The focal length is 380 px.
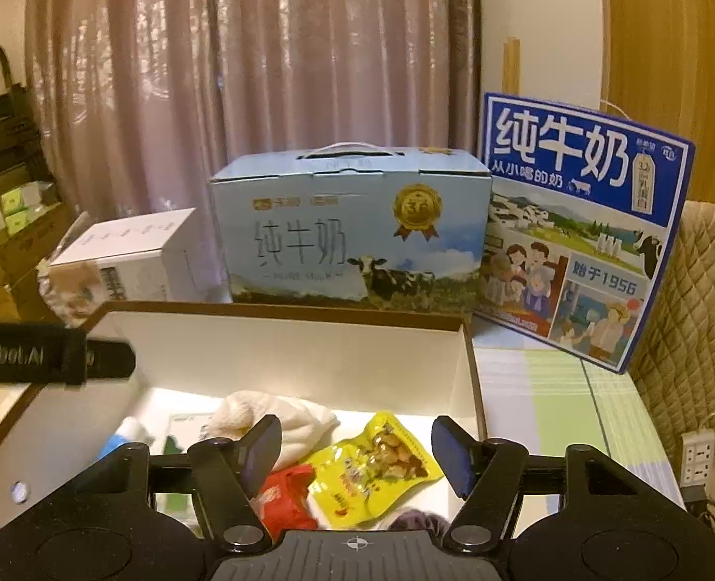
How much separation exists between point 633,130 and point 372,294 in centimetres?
32.6

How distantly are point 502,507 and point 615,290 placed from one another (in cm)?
39.0

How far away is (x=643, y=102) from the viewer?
14.22 inches

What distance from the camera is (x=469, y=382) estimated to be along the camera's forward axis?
0.248 m

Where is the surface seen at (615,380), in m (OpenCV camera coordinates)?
(0.306, 0.099, 0.376)

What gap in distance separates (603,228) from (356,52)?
41.95 inches

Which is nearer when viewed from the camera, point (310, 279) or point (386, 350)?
point (386, 350)

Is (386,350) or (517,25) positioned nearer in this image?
(386,350)

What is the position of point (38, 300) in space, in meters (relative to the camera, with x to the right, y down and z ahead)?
(-0.940, -0.001, 0.857)

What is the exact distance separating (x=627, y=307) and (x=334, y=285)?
12.83 inches

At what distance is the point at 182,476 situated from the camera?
78 mm

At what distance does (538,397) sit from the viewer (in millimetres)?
367

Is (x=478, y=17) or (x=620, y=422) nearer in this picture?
(x=620, y=422)

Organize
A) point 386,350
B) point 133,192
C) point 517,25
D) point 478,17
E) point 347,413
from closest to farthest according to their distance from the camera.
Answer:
point 386,350 → point 347,413 → point 517,25 → point 478,17 → point 133,192

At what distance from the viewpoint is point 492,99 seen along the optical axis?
0.362 metres

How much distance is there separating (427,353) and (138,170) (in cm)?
148.0

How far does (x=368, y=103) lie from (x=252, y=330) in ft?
3.555

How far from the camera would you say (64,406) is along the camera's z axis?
26.2cm

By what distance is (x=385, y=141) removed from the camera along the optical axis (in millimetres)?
1229

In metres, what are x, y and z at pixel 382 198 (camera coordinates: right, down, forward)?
(0.024, -0.088, 0.361)

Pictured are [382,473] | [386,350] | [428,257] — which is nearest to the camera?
[382,473]

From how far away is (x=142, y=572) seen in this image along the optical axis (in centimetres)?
3.9

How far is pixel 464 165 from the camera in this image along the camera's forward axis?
365mm
